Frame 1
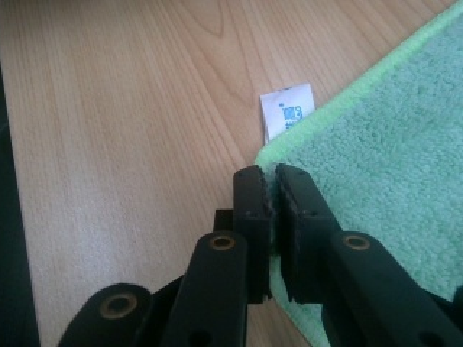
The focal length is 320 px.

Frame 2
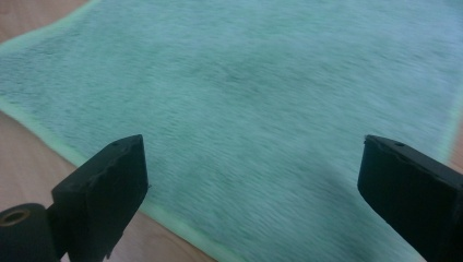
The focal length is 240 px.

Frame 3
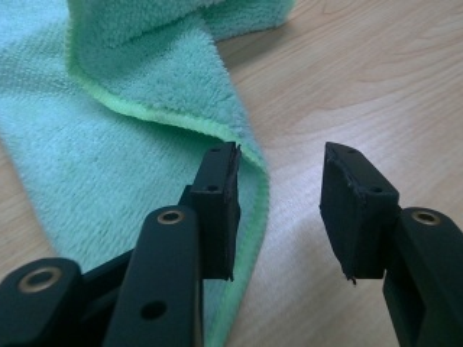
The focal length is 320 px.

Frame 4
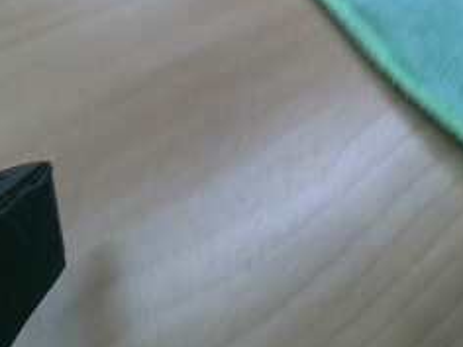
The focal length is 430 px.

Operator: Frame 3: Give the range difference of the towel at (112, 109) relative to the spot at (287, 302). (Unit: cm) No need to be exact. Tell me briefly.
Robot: Approximately 3 cm.
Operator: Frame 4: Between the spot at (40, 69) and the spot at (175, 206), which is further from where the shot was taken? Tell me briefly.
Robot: Probably the spot at (40, 69).
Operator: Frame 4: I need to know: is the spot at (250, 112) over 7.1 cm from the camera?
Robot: Yes
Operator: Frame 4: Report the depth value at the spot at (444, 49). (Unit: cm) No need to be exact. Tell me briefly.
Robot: It's 15 cm away.
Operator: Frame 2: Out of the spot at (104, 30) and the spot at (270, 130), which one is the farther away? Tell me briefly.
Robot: The spot at (104, 30), I'd say.
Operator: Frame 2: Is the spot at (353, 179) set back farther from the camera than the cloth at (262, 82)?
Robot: No
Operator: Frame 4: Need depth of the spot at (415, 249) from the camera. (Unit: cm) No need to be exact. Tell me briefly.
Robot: Approximately 11 cm.
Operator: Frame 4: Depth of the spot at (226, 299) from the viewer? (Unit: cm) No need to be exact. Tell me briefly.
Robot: It's roughly 11 cm from the lens.
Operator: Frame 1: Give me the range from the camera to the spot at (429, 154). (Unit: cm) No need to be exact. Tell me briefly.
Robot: It's about 9 cm away.
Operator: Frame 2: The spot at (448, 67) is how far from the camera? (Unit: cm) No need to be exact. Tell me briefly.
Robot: Somewhere near 14 cm.
